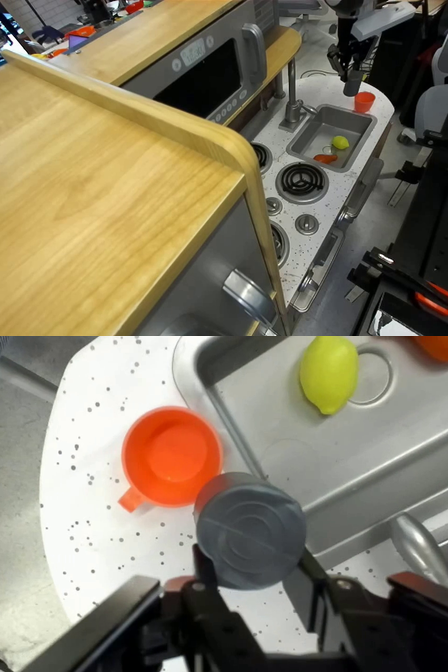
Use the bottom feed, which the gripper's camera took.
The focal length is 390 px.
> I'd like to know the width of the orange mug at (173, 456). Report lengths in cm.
Looks like 6.2 cm.
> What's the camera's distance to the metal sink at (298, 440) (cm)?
About 31.5 cm from the camera.
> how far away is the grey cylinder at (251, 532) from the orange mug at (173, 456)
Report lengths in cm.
Around 12.4 cm.
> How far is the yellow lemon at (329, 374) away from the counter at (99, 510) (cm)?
About 18.7 cm.
